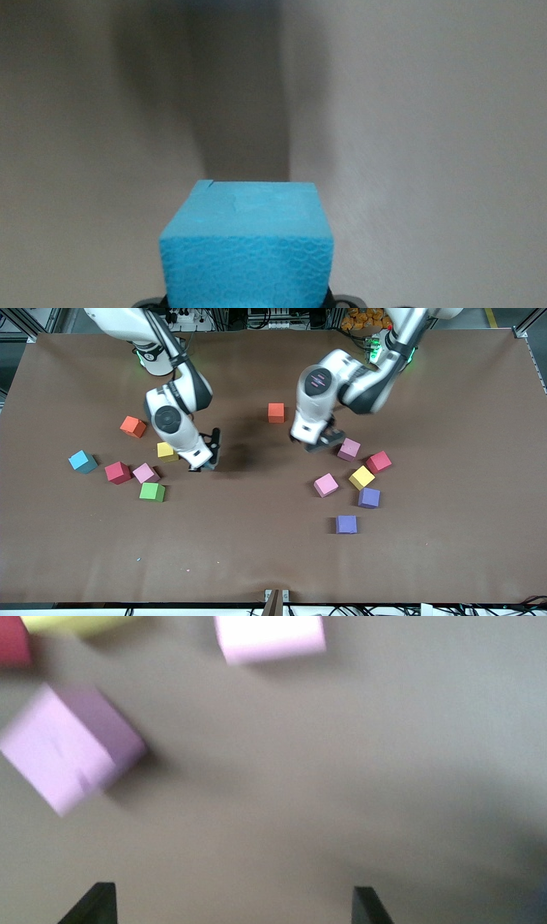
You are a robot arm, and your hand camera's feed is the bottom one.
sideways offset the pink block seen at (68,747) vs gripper Left by 12.0 centimeters.
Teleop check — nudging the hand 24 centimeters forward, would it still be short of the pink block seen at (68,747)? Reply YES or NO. NO.
